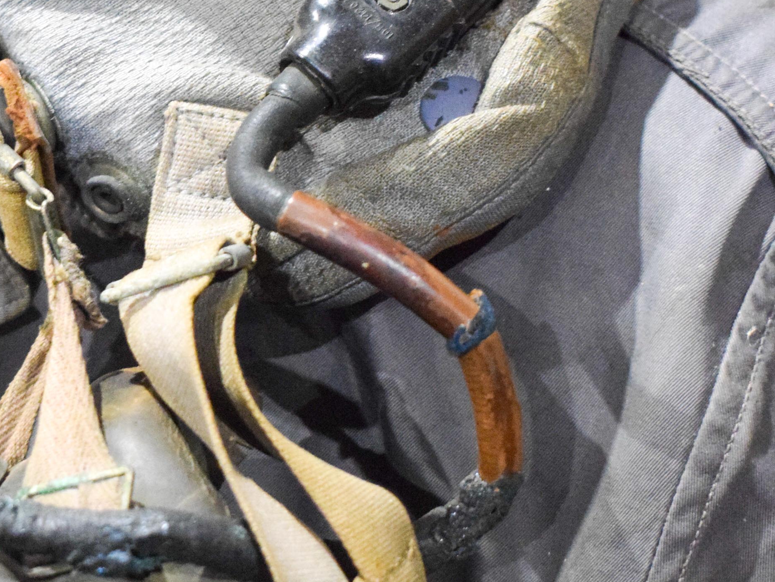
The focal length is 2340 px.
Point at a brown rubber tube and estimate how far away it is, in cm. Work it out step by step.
Pixel: (430, 308)
Opposite edges: (306, 192), (520, 470)
Size in the image = sqrt((520 - 306)^2 + (470 - 192)^2) = 351 px
Actual size: about 7.1 cm
Depth = focal length * actual size / size in the image = 2340 * 7.1 / 351 = 47.3 cm
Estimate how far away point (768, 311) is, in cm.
51.3
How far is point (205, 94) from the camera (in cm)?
51.9
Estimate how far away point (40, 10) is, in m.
0.535
